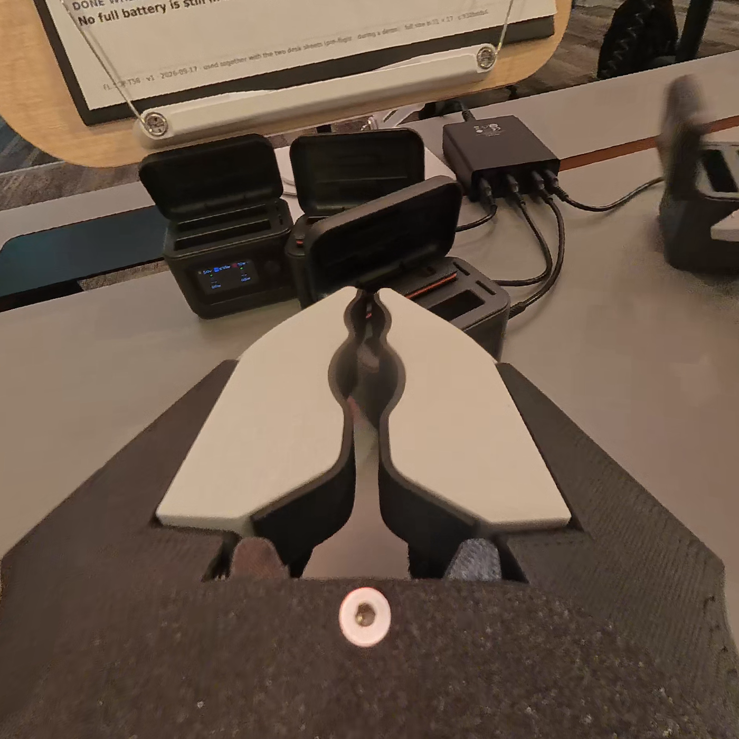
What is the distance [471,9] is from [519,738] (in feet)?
1.038

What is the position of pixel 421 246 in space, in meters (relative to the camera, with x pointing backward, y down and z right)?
(-0.197, -0.060, 0.025)

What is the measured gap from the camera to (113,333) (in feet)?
0.884

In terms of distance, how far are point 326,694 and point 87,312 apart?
1.024 ft

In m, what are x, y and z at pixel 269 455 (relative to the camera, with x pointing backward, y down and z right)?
(-0.075, 0.014, -0.017)

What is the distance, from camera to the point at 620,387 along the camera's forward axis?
208mm

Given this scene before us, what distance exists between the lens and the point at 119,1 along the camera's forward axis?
197 mm

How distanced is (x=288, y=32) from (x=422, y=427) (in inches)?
9.67

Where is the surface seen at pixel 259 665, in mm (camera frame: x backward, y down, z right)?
(-49, 31, -12)

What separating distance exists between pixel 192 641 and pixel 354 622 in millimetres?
18

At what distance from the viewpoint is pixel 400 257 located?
0.643 ft

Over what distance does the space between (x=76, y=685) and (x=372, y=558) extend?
0.441 ft

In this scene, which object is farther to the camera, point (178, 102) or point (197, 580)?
point (178, 102)

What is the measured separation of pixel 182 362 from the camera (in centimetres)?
24.7

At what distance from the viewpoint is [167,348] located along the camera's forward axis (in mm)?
257

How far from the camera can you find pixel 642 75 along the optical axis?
0.476 metres

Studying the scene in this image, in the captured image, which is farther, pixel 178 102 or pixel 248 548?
pixel 178 102

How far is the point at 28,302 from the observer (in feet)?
1.033

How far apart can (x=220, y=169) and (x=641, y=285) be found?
0.260m

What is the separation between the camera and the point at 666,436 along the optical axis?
19.0 cm

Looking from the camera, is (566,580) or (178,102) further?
(178,102)
